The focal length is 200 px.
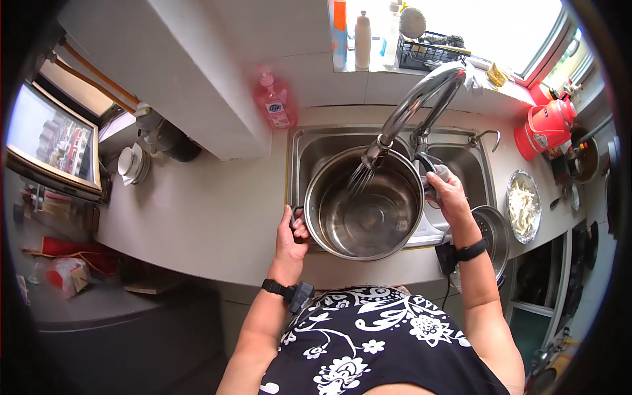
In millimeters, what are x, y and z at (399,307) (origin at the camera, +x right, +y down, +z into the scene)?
(139, 192, 270)

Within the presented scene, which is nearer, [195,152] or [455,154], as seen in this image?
[195,152]

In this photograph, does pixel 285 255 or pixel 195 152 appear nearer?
pixel 285 255

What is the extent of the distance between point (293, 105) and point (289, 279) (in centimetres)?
47.9

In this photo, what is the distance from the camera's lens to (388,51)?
450mm

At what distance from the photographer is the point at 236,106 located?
0.419 metres

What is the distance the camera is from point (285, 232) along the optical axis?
1.404 feet

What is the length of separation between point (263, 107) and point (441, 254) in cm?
59.1

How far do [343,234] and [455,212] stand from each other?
317 millimetres

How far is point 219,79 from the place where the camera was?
0.335m

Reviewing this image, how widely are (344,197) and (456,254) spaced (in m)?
0.354

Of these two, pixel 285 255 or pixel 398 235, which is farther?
pixel 398 235

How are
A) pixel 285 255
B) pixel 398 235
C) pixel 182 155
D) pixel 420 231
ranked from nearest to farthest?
pixel 285 255
pixel 398 235
pixel 420 231
pixel 182 155

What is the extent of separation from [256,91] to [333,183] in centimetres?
34.1

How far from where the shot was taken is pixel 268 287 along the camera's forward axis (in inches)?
14.52

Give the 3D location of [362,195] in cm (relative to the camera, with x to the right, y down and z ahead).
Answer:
(14.0, 1.8, 58.2)

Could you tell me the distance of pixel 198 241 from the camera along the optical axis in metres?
0.631

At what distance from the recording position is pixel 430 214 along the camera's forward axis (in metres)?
0.559

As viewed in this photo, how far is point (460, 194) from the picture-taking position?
31.4cm

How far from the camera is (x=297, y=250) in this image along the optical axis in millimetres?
420

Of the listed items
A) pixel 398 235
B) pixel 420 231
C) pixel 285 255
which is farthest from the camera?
pixel 420 231

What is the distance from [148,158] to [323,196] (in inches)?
32.04

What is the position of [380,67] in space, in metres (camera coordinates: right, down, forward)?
(0.196, -0.361, 0.500)
